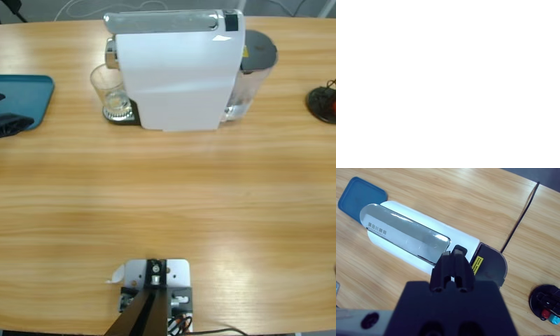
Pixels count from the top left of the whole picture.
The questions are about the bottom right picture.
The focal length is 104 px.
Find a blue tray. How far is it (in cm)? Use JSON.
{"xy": [358, 194], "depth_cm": 45.2}
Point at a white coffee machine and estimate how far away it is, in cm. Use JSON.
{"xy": [420, 248], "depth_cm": 16.2}
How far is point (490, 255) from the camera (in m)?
0.199
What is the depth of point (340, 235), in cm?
45.5
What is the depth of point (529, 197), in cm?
35.3
